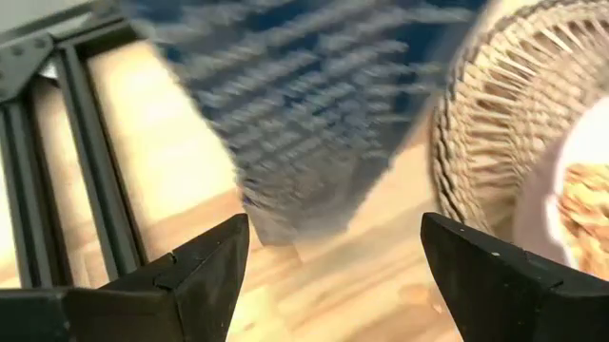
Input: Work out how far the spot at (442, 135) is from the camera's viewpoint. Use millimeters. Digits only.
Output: 264
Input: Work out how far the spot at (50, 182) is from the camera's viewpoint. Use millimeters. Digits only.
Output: 245
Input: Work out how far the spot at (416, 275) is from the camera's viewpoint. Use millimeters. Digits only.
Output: 229
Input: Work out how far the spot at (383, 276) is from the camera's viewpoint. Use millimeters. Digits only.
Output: 229
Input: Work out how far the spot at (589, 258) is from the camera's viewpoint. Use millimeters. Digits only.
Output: 188
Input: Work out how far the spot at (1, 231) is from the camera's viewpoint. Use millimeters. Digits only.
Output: 228
